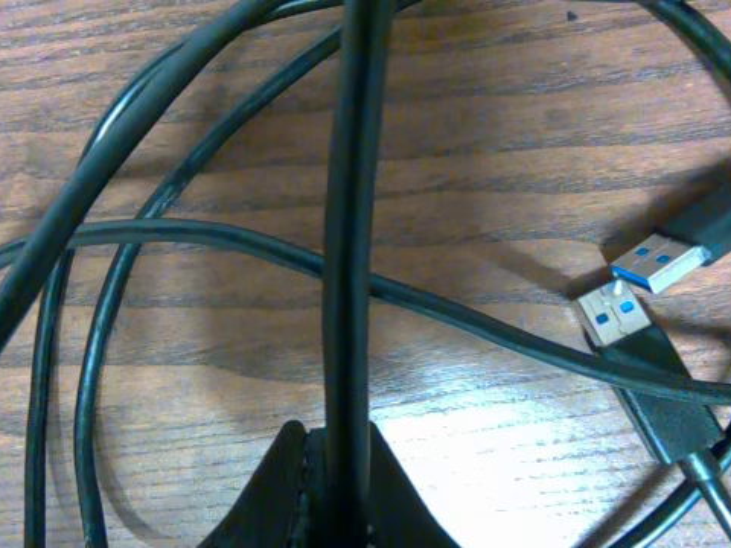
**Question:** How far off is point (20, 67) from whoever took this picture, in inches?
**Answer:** Approx. 4.6 inches.

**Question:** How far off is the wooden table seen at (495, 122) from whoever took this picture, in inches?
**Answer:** Approx. 4.6 inches.

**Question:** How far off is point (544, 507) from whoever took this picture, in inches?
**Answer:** Approx. 4.9 inches.

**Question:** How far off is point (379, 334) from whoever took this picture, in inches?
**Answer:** Approx. 4.8 inches.

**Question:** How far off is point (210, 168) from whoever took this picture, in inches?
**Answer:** Approx. 4.7 inches.

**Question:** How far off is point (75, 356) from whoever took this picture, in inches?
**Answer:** Approx. 4.9 inches.

